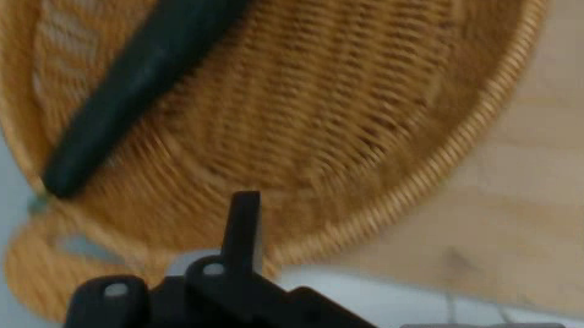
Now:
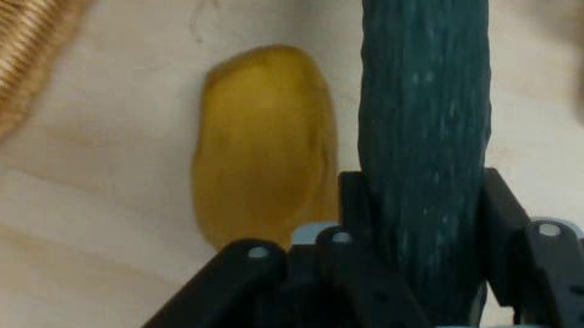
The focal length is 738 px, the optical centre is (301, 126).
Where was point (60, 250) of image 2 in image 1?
[567, 209]
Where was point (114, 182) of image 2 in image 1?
out of view
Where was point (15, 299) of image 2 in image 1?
[533, 266]
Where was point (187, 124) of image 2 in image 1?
out of view
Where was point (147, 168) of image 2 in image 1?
out of view
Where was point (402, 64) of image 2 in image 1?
out of view
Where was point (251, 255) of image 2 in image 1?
on the gripper
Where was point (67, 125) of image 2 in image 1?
[537, 93]
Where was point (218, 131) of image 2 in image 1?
out of view
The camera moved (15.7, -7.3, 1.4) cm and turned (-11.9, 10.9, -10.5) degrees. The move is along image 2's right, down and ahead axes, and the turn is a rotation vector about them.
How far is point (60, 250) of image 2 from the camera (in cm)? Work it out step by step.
Match in image 1: (567, 209)
Lens distortion: small
With the camera's turn undone = (567, 209) rotated by (11.9, -10.9, 10.5) degrees = (411, 87)
Parallax in x = 411 - 60 = 351 px
Pixels from centre = 411 - 301 = 110 px
Depth = (focal length * move right - pixels from centre * move ahead) / parallax = (738 * 15.7 - 110 * 1.4) / 351 = (11586.6 - 154) / 351 = 11432.6 / 351 = 32.6 cm
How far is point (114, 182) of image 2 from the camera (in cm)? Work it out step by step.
Match in image 1: out of view, so can't triangulate
Depth ≈ 33.1 cm
